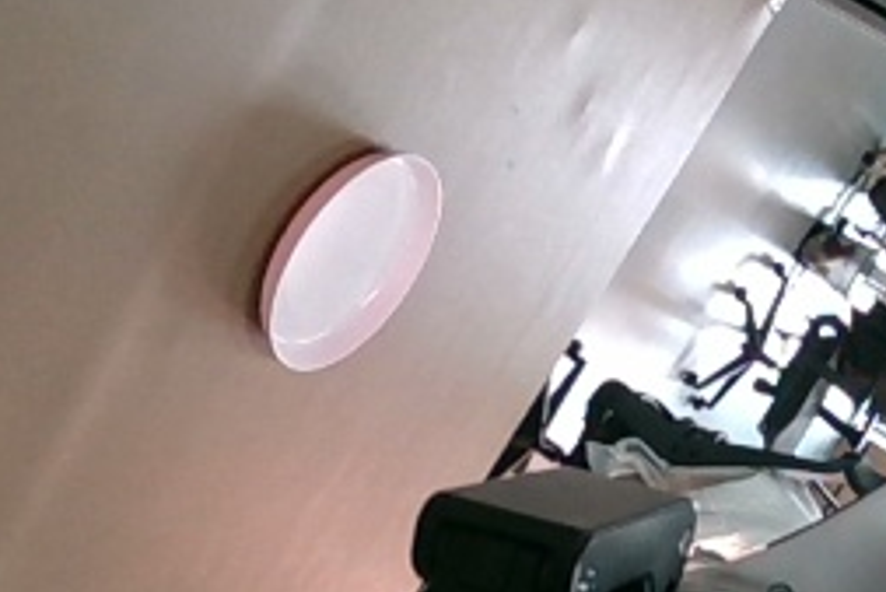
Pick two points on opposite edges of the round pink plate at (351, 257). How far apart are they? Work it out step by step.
True span: about 18.1 cm
Opposite edges: (282, 361), (410, 156)
Apparent span = sqrt((410 - 282)^2 + (361 - 156)^2) = 242 px
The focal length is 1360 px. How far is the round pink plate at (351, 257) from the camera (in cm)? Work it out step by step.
Distance from the camera = focal length * true span / apparent span = 1360 * 18.1 / 242 = 101.7 cm
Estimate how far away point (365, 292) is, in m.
1.075
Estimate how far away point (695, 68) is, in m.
1.429
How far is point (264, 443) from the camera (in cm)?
110.2
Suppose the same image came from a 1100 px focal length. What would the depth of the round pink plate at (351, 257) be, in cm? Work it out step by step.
Distance from the camera = focal length * true span / apparent span = 1100 * 18.1 / 242 = 82.3 cm
